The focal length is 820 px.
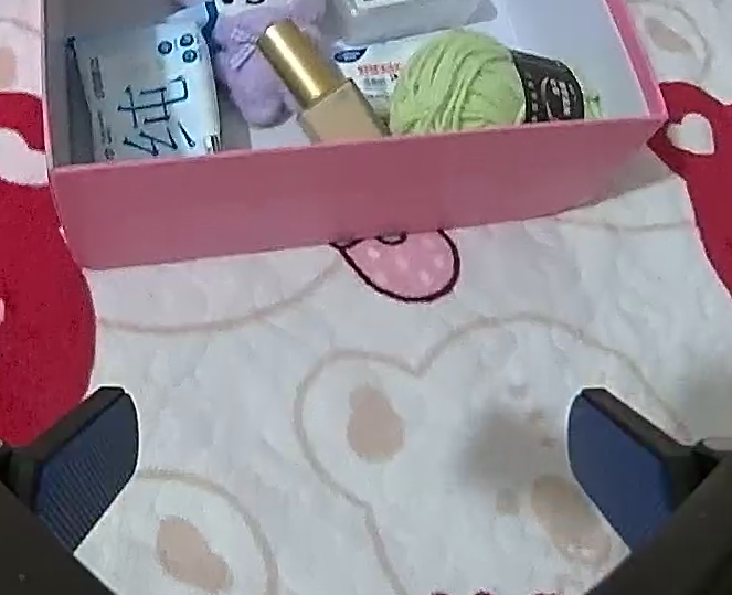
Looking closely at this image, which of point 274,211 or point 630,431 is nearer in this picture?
point 630,431

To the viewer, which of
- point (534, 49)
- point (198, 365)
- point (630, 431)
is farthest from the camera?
point (534, 49)

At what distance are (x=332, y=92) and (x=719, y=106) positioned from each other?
28.5cm

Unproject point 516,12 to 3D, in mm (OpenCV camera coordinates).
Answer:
(98, -181, 503)

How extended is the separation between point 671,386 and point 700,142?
17.3 centimetres

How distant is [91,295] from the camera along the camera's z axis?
0.391 meters

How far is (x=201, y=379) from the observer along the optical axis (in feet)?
1.270

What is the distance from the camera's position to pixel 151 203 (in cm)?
34.2

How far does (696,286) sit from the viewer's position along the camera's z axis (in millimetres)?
462

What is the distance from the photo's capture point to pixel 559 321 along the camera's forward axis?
1.439 ft

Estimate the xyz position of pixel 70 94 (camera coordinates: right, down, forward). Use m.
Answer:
(-0.156, -0.105, 0.407)

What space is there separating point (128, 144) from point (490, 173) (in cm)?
18.3

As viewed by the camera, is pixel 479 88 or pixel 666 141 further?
pixel 666 141

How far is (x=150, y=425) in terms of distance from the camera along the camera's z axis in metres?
0.372

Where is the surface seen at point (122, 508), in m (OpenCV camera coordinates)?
(-0.109, 0.097, 0.353)

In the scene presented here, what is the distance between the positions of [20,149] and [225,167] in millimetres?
152

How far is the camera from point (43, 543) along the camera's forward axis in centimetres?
7.7

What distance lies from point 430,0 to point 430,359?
213 mm

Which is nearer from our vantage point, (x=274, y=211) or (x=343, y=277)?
(x=274, y=211)

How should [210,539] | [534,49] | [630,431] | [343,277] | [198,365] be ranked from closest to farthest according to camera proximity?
[630,431]
[210,539]
[198,365]
[343,277]
[534,49]

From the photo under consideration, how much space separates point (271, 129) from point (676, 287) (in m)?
0.250

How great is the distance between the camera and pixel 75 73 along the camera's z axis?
41.2 centimetres

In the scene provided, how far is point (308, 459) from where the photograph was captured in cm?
38.2
